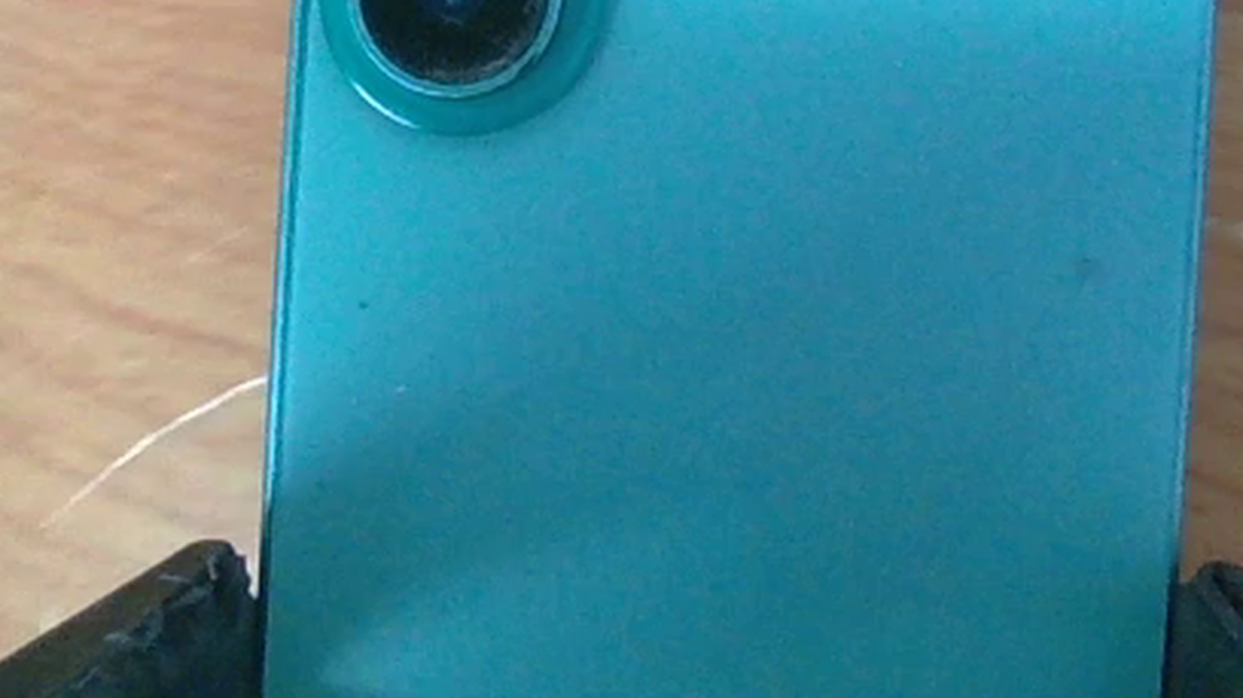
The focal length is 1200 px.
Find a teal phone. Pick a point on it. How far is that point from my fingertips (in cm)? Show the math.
Where the fingertips would meet: pixel (714, 602), depth: about 9.6 cm
Teal phone: pixel (754, 35), depth: about 8.8 cm
Forward = object depth - fingertip depth = 8.8 - 9.6 = -0.8 cm
Right of the fingertips: about 0.3 cm
Down from the fingertips: about -4.4 cm
Straight-line distance = sqrt(forward^2 + right^2 + down^2) = sqrt((-0.8)^2 + 0.3^2 + (-4.4)^2) = 4.5 cm
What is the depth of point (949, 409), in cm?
8.7
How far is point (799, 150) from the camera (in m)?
0.088
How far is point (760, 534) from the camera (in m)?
0.088
